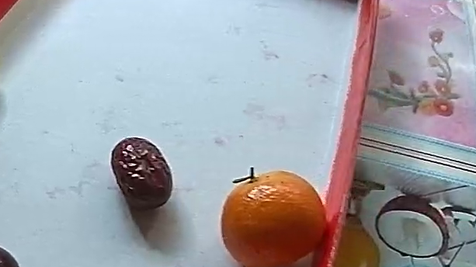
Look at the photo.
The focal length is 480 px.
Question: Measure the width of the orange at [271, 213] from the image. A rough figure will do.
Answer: 4 centimetres

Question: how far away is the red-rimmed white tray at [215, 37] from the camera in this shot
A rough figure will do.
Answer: 25 centimetres

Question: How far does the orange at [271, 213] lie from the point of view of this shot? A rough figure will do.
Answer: 16 centimetres

